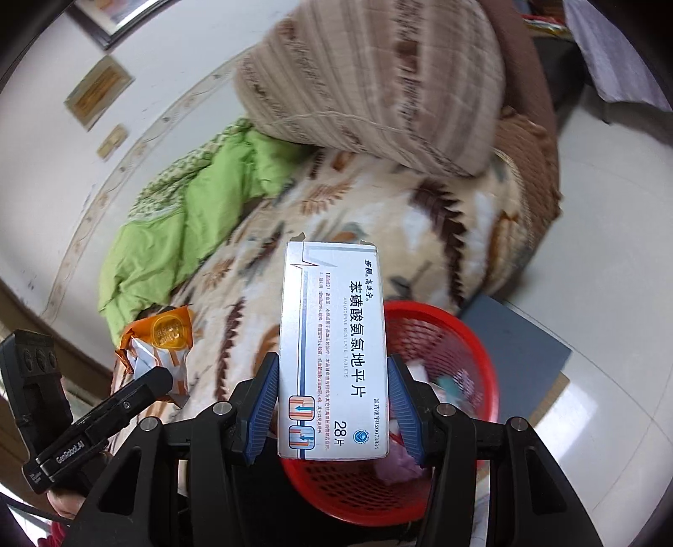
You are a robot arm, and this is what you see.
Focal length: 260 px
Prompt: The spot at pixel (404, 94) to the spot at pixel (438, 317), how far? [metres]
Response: 0.245 metres

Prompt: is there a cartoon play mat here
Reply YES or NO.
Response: NO

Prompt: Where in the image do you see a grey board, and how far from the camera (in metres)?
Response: (517, 341), 0.303 metres

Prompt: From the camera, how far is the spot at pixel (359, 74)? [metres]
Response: 0.251 metres

